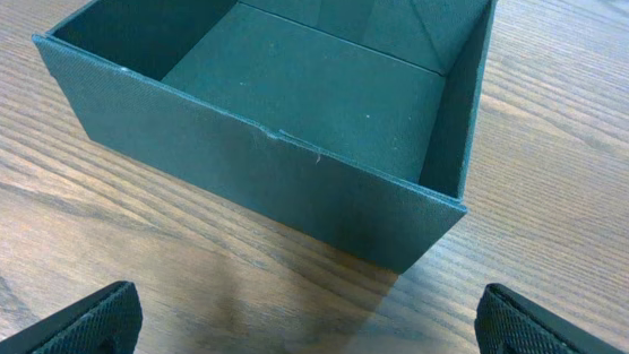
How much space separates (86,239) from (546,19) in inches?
17.84

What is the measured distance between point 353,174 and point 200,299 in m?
0.104

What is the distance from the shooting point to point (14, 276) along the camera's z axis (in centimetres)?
17.8

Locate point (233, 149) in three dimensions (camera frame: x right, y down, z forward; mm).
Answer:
(-37, -12, 168)

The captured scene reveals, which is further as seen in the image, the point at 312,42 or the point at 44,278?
the point at 312,42

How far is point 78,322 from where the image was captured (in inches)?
2.78

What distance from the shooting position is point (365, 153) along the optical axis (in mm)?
250

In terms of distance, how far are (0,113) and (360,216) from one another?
23.6 cm

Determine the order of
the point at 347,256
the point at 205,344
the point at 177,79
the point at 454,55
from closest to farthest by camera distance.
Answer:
the point at 205,344 < the point at 347,256 < the point at 177,79 < the point at 454,55

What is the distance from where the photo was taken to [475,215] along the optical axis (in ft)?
0.774

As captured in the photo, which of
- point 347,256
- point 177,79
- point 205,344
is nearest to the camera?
point 205,344

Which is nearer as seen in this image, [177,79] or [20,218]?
[20,218]

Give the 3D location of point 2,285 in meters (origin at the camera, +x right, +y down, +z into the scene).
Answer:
(-0.152, 0.053, 0.175)

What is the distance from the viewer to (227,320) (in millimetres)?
182

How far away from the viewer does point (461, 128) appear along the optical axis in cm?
18.5

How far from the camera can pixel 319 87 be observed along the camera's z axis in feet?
0.910

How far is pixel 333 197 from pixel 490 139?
16.7 cm

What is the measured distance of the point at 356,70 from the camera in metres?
0.294

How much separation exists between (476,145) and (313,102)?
0.123 meters

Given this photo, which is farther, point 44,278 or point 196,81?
point 196,81

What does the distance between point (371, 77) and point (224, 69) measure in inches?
4.50

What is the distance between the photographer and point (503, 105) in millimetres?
297

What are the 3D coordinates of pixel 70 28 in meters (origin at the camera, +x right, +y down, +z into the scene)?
(-0.116, -0.070, 0.169)
